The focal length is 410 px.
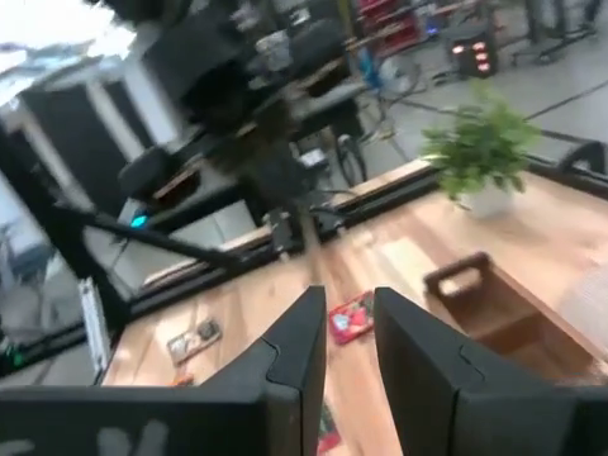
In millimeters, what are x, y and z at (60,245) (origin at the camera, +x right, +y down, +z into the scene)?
(-390, 27, 662)

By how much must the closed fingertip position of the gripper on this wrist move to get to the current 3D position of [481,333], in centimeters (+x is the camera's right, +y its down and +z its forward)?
(13.8, 7.0, 23.4)

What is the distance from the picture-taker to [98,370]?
24.63 inches

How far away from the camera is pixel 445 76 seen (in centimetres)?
457.3

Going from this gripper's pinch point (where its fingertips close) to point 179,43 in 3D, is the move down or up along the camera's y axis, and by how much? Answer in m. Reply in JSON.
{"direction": "up", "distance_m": 0.125}

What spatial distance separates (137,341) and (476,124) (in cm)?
59.9

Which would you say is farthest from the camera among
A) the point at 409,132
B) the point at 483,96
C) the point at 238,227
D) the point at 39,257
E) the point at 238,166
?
the point at 409,132

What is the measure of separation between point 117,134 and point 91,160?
32.8 cm

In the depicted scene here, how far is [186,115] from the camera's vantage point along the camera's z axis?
0.272 meters

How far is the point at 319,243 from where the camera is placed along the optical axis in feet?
2.340

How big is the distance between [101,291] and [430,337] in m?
0.734

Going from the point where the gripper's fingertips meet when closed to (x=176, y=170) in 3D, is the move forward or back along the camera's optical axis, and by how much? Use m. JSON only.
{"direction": "forward", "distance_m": 0.192}

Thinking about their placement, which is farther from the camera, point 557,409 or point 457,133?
point 457,133

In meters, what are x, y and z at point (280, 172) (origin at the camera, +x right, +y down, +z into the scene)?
(-0.016, -0.038, 0.288)

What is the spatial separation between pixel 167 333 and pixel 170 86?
1.596ft

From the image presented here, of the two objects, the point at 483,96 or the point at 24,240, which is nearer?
the point at 483,96

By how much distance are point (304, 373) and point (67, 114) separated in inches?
169.74

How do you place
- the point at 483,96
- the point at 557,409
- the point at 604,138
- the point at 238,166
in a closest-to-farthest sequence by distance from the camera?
the point at 557,409
the point at 238,166
the point at 483,96
the point at 604,138

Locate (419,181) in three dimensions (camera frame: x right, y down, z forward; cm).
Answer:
(21.0, -8.3, 74.1)

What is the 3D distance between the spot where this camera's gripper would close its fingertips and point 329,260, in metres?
0.545

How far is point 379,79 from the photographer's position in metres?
4.823

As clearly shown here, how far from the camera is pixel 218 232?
1.002 metres

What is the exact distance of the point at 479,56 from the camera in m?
4.179

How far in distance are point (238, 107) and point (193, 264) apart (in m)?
0.556

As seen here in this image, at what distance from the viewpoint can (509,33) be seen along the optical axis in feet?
14.164

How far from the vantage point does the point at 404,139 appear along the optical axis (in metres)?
3.505
